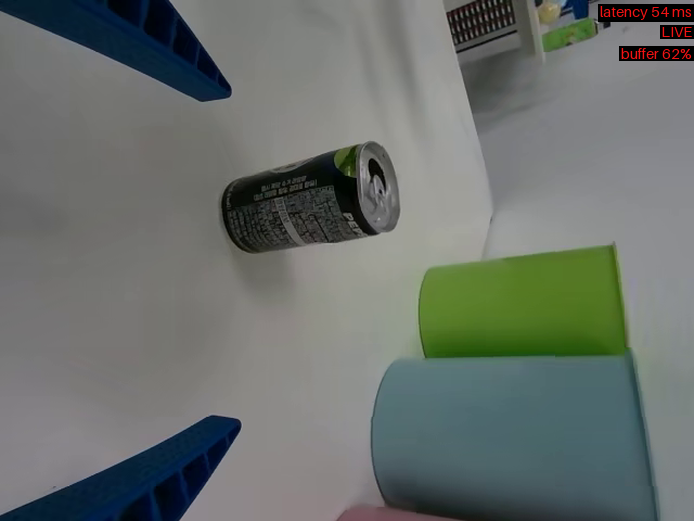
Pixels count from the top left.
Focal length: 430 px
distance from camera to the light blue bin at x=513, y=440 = 33.6 cm.
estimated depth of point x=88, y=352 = 19.4 cm.
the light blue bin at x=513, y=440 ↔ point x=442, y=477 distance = 7.0 cm.
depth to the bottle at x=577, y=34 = 140.2 cm.
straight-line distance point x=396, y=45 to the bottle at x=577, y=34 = 118.0 cm.
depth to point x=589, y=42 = 187.2 cm.
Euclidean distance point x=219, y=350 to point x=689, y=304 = 62.7 cm.
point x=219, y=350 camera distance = 25.9 cm.
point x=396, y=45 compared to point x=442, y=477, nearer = Point x=442, y=477.
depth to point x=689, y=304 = 56.9 cm.
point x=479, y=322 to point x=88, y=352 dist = 40.7 cm.
